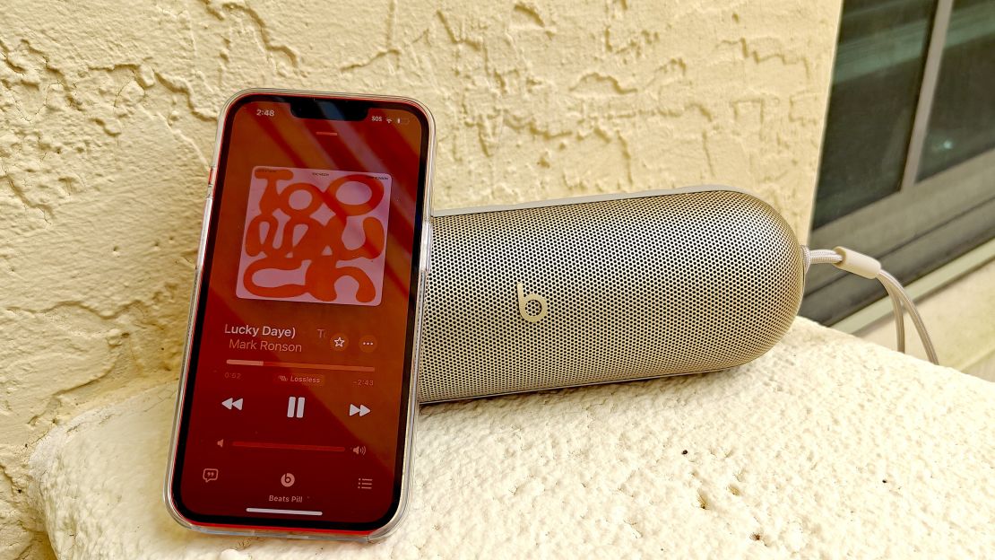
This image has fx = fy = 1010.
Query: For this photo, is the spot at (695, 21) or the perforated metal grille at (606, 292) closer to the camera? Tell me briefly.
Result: the perforated metal grille at (606, 292)
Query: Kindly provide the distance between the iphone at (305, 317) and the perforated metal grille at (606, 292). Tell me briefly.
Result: Best guess: 10.7cm.
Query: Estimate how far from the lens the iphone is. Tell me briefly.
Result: Depth: 33.7cm.
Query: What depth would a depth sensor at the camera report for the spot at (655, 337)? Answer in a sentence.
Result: That's 37.2cm.
